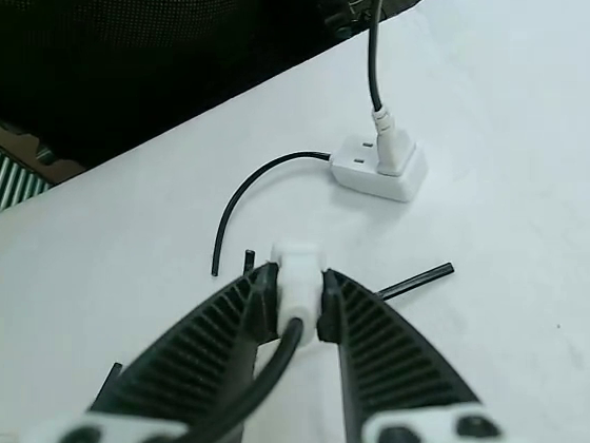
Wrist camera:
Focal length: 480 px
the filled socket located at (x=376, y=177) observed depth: 255 mm
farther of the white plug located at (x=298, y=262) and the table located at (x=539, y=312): The table
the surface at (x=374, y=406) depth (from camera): 85 mm
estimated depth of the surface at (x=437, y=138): 274 mm
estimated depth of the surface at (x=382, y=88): 314 mm
